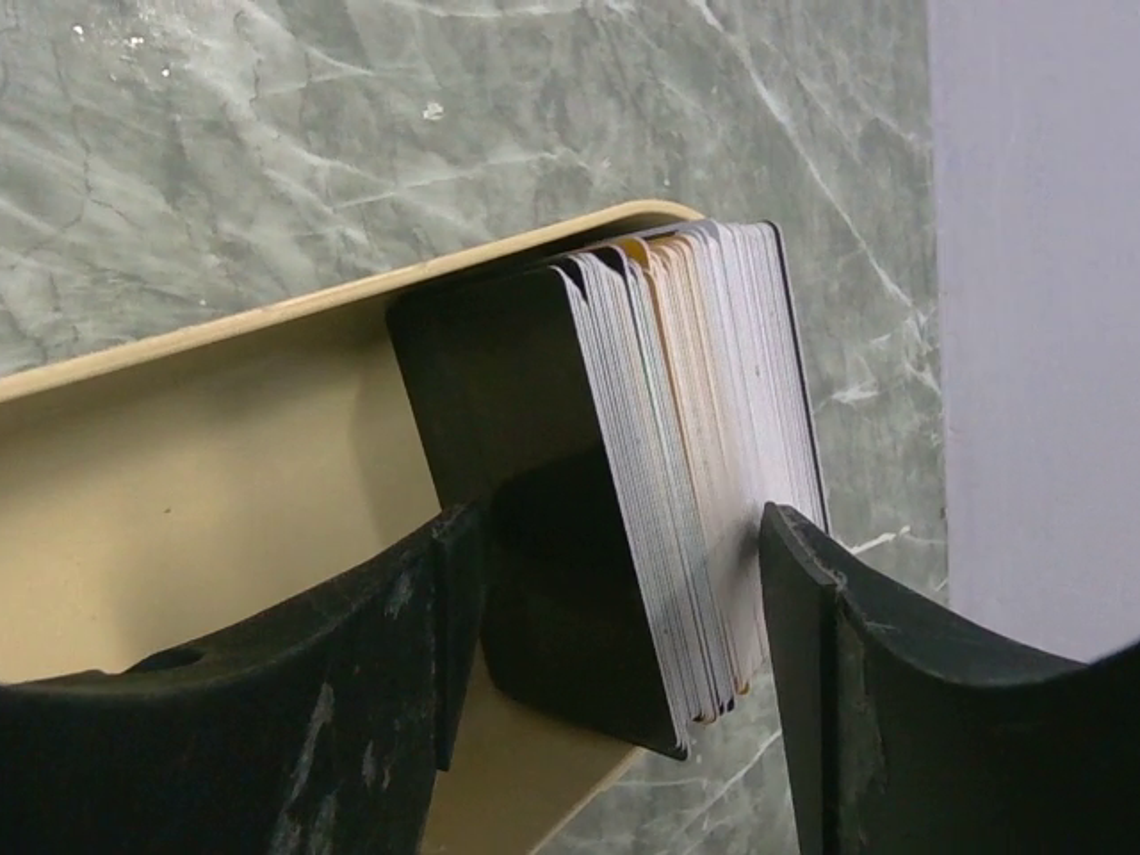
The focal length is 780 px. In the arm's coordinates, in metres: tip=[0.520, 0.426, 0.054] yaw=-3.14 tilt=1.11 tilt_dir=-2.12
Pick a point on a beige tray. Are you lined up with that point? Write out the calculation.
Beige tray: pixel (132, 488)
Spot straight below the gripper: (623, 520)
Offset right in the picture ≈ -0.072 m
Offset up in the picture ≈ 0.008 m
Picture right, in the arm's axes = (cos(yaw), sin(yaw)) = (cos(-3.14), sin(-3.14)) = (-1.000, -0.002)
Picture up, in the arm's axes = (-sin(yaw), cos(yaw)) = (0.002, -1.000)
Move = offset right × picture right + offset up × picture up = -0.072 × (-1.000, -0.002) + 0.008 × (0.002, -1.000) = (0.072, -0.008) m
Goal = tip + move = (0.520, 0.426) + (0.072, -0.008) = (0.592, 0.418) m
Distance to move = √(0.072² + (-0.008)²) = 0.072 m
Lined up (within 0.02 m)? 0.072 ≥ 0.02, so no
